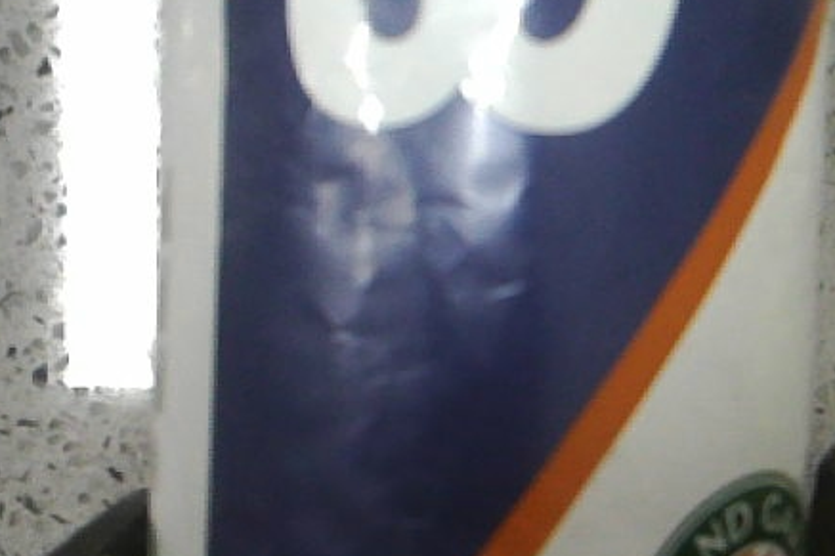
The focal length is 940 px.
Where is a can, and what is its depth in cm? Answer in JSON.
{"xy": [493, 98], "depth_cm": 6.8}
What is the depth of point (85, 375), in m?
0.138
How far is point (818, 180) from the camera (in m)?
0.078
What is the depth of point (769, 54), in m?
0.074
